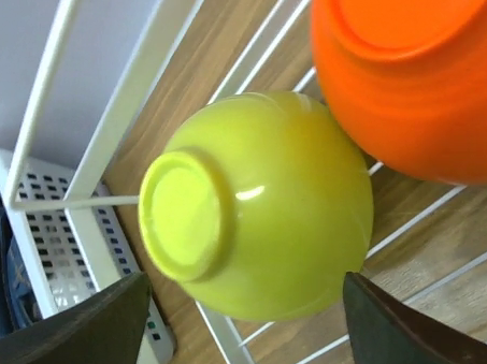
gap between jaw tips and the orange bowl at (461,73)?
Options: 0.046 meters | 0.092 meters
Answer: 0.092 meters
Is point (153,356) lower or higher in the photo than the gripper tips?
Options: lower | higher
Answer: lower
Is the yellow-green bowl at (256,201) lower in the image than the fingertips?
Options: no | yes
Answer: no
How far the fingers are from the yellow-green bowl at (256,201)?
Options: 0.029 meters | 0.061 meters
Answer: 0.029 meters
